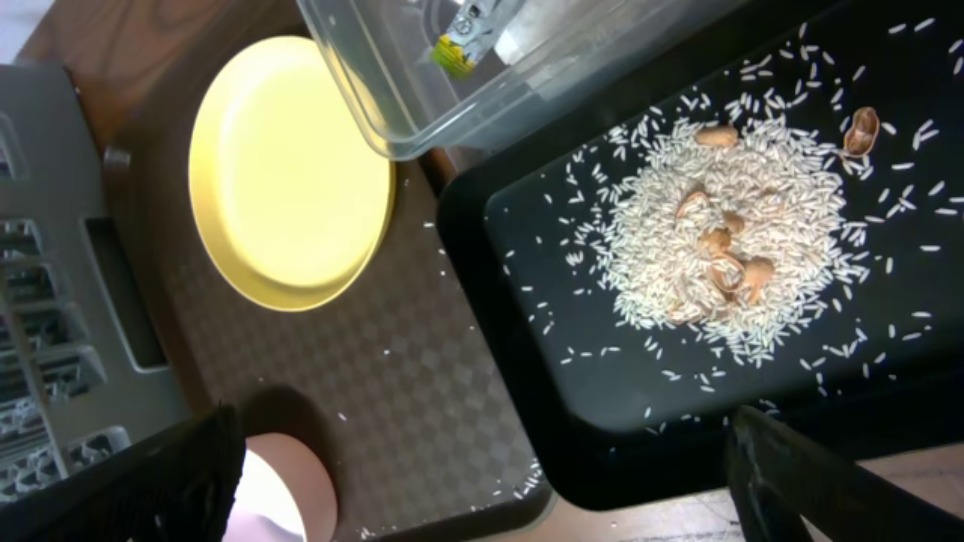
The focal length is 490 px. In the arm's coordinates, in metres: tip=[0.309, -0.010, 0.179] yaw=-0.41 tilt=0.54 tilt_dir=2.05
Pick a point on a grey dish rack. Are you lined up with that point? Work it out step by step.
Grey dish rack: pixel (92, 396)
Going straight down, the gripper lands at: (624, 302)
Error right in the picture ≈ -0.386 m
Error up in the picture ≈ -0.093 m
Picture right, in the arm's axes = (cos(yaw), sin(yaw)) = (cos(-0.41), sin(-0.41)) = (0.917, -0.399)
Picture up, in the arm's axes = (-sin(yaw), cos(yaw)) = (0.399, 0.917)
Move = error right · picture right + error up · picture up = -0.386 · (0.917, -0.399) + (-0.093) · (0.399, 0.917) = (-0.391, 0.069) m
New position = tip + move = (0.309, -0.010) + (-0.391, 0.069) = (-0.082, 0.059) m
Length of the move = √((-0.391)² + 0.069²) = 0.397 m
Lined up (within 0.02 m)? 0.397 ≥ 0.02, so no
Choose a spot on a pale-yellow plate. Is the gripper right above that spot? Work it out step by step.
Pale-yellow plate: pixel (292, 182)
Going straight down, the gripper lands at: (624, 302)
Error right in the picture ≈ -0.231 m
Error up in the picture ≈ 0.071 m
Picture right, in the arm's axes = (cos(yaw), sin(yaw)) = (cos(-0.41), sin(-0.41)) = (0.917, -0.399)
Picture up, in the arm's axes = (-sin(yaw), cos(yaw)) = (0.399, 0.917)
Move = error right · picture right + error up · picture up = -0.231 · (0.917, -0.399) + 0.071 · (0.399, 0.917) = (-0.183, 0.157) m
New position = tip + move = (0.309, -0.010) + (-0.183, 0.157) = (0.126, 0.147) m
Length of the move = √((-0.183)² + 0.157²) = 0.241 m
Lined up (within 0.02 m)? 0.241 ≥ 0.02, so no
